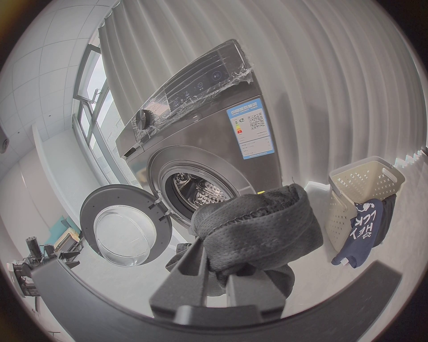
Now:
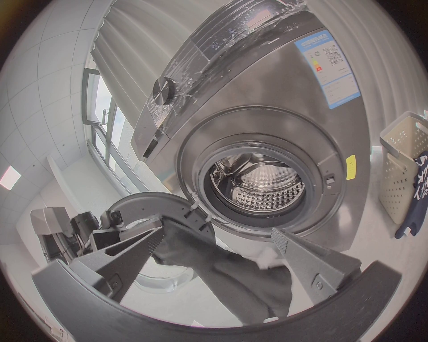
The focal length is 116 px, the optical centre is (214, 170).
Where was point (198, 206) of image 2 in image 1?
[160, 201]
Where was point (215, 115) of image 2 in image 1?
[173, 146]
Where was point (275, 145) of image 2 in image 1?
[209, 173]
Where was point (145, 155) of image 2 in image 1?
[125, 155]
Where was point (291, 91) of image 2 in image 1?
[219, 144]
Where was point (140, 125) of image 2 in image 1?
[125, 133]
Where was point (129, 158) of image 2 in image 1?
[110, 141]
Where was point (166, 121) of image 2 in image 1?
[143, 139]
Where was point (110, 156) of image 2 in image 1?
[92, 135]
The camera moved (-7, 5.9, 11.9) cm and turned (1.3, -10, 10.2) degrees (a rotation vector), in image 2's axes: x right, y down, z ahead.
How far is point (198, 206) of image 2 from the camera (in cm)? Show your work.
Same point in image 1: (160, 201)
Lens distortion: small
With the camera's turn undone = (160, 201) rotated by (-1.3, 10, -10.2) degrees = (189, 209)
Shift in x = 189 − 198 = -9 px, too small to triangulate
Estimated depth ≈ 41.1 cm
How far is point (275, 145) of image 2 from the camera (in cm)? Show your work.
Same point in image 1: (209, 173)
Lens distortion: too large to triangulate
Estimated depth ≈ 19.6 cm
